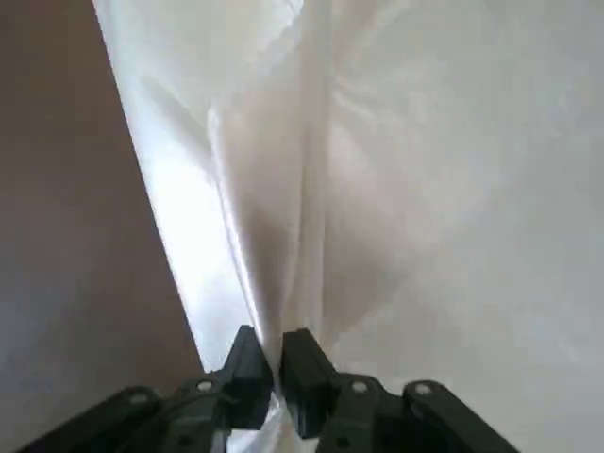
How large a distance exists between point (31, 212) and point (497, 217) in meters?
0.319

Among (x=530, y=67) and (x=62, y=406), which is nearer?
(x=530, y=67)

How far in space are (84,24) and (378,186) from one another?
213 mm

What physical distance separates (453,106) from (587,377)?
21.1 centimetres

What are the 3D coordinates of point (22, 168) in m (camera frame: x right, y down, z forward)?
(-0.194, -0.042, 0.248)

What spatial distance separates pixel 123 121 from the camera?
238 millimetres

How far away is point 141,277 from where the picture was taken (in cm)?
25.9

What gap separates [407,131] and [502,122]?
5.9 centimetres

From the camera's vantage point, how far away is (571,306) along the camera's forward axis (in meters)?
0.247

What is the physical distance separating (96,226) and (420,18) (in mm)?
251

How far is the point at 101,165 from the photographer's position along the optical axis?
0.245 meters

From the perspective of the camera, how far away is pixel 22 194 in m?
0.252

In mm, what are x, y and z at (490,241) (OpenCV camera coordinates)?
(124, 7, 243)

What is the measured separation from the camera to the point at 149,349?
270 mm

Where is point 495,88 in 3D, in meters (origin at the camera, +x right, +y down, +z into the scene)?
(0.118, -0.088, 0.224)

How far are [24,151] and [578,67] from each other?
14.18 inches

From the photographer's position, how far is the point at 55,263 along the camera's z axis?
0.260 metres

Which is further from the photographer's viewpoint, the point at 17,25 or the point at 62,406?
the point at 62,406

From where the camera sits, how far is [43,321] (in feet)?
0.883

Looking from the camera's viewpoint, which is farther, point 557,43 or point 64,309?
point 64,309

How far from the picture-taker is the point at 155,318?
0.866 feet
